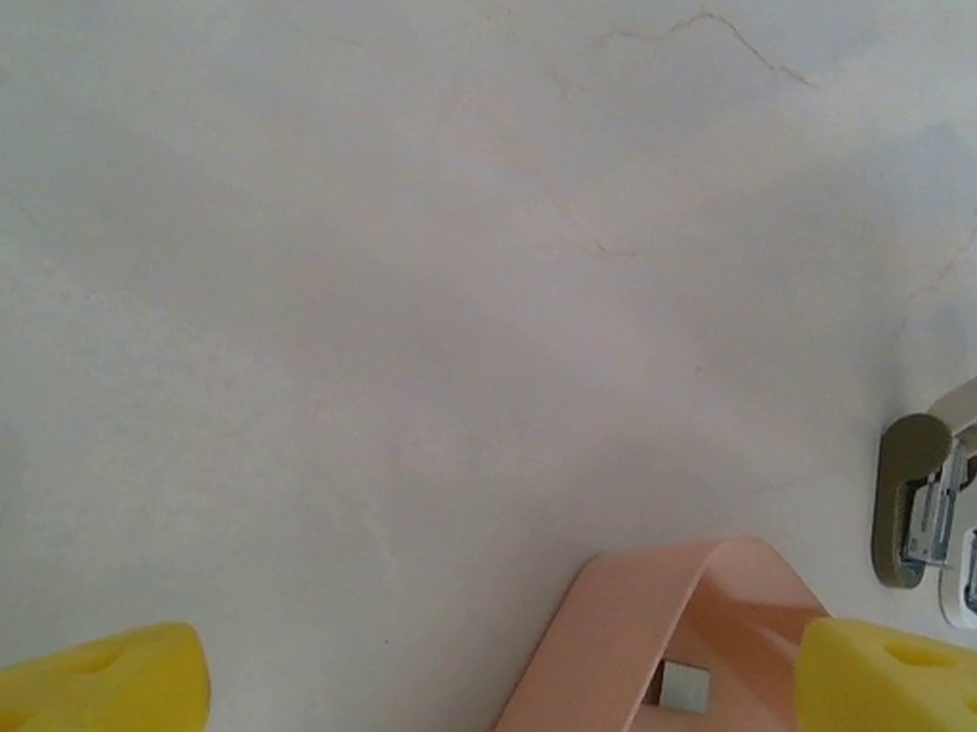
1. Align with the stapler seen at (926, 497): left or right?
Right.
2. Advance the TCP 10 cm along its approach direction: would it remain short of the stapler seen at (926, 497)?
Yes.
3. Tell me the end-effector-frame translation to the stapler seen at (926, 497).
16.4 cm to the right, 9.1 cm down and 16.8 cm forward.
